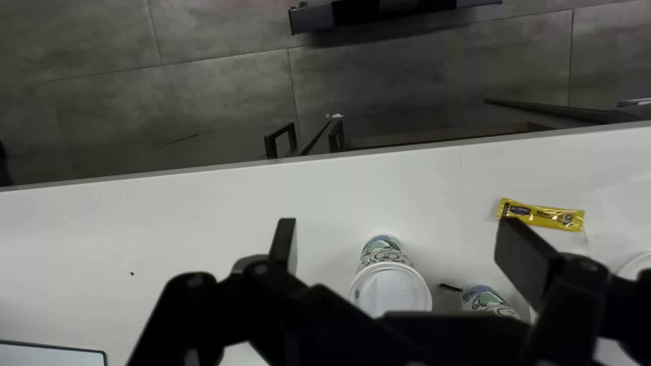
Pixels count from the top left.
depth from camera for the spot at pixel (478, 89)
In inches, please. Approximately 50.1 inches.
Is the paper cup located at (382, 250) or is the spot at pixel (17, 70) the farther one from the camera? Farther: the spot at pixel (17, 70)
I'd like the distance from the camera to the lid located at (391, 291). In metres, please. Depth: 0.416 metres.
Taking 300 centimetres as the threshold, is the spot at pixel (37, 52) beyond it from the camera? No.
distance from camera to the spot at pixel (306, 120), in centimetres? About 134.9 centimetres.
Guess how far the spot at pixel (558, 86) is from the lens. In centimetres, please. The camera is 125.0 centimetres from the spot at pixel (558, 86).
